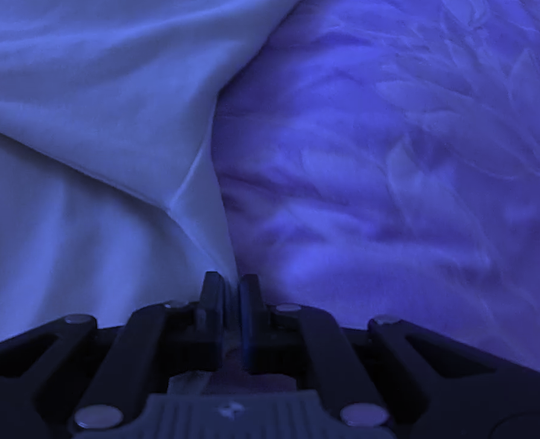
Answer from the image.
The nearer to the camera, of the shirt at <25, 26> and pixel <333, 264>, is pixel <333, 264>.
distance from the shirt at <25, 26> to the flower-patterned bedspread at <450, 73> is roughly 23.5 centimetres
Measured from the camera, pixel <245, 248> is 15.9 centimetres away.
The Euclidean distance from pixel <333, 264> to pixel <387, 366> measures 7.7 centimetres.
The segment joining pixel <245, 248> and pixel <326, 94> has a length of 8.8 centimetres.
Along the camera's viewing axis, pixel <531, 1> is 29.3 centimetres out.
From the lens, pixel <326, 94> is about 20.3 centimetres away.
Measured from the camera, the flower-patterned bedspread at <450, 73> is 21.5 centimetres away.
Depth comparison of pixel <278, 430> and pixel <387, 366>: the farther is pixel <387, 366>.
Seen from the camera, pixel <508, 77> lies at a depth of 22.6 centimetres.
